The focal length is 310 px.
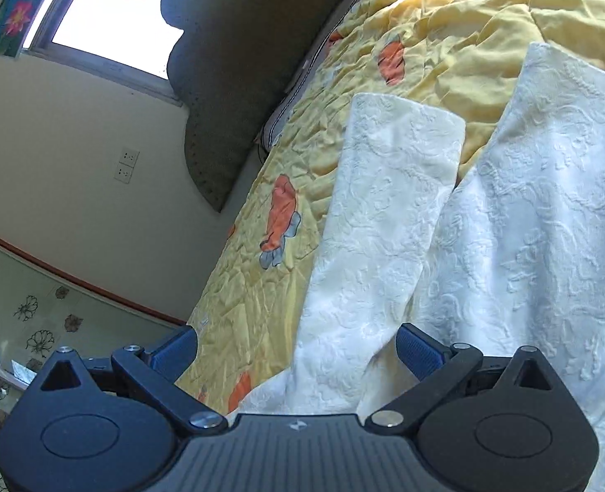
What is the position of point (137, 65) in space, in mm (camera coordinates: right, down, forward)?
(-788, -877, 1152)

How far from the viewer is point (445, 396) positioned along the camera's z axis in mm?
63

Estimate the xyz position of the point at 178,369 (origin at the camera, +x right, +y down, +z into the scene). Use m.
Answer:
(-0.047, 0.046, 0.104)

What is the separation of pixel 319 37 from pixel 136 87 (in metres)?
0.865

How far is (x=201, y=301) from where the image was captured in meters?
0.774

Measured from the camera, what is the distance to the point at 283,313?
0.297 metres

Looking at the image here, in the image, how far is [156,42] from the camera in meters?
1.123

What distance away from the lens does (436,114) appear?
0.168 meters

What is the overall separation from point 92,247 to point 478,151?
1764 millimetres

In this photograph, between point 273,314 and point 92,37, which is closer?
point 273,314

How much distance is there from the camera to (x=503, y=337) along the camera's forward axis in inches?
3.86

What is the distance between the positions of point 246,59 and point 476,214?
4.410 feet

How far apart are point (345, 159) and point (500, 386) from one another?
6.55 inches

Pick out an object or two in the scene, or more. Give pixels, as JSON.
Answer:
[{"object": "window", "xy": [110, 16]}]

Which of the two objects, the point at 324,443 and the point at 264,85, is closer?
the point at 324,443

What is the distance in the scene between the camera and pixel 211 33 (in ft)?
3.537

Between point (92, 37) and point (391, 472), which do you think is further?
point (92, 37)

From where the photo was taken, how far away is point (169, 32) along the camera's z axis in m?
1.115
